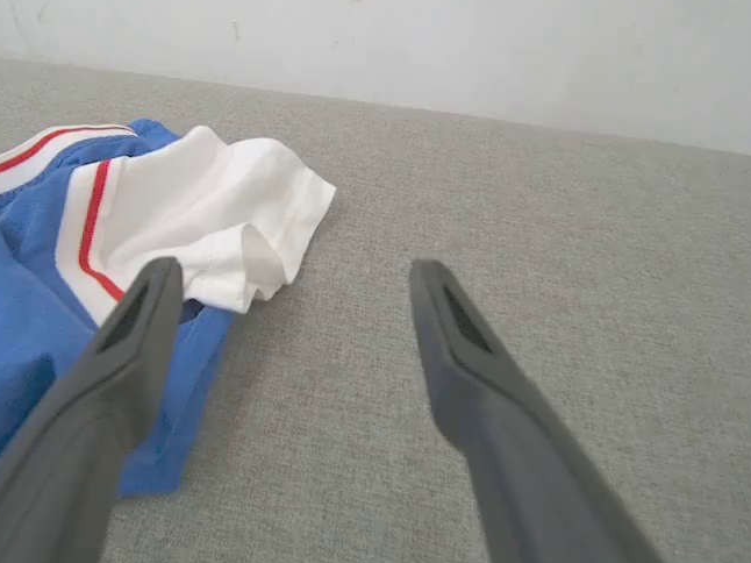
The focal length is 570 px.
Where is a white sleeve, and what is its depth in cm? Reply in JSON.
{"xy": [215, 205], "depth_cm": 25.9}
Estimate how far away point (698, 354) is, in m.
0.245
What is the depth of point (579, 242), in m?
0.301
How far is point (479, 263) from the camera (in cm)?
28.3
